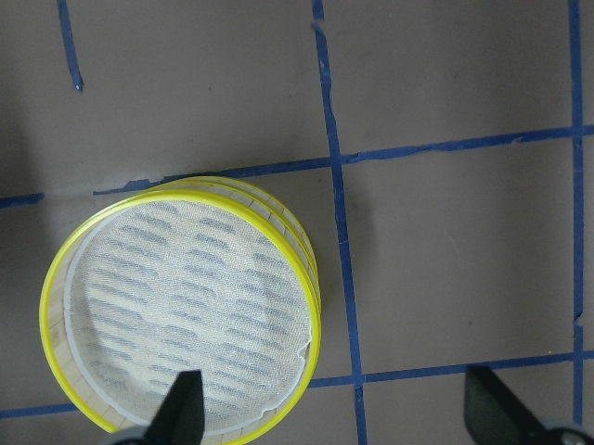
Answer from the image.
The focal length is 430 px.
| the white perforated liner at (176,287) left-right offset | left by 12 cm |
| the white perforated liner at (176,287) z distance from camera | 37 cm |
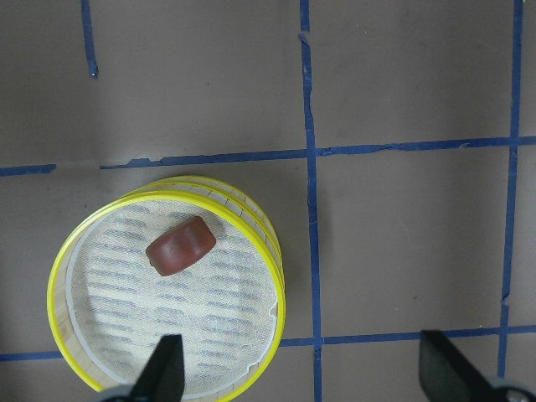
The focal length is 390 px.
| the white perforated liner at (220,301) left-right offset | left by 6 cm |
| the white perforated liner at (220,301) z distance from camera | 40 cm |
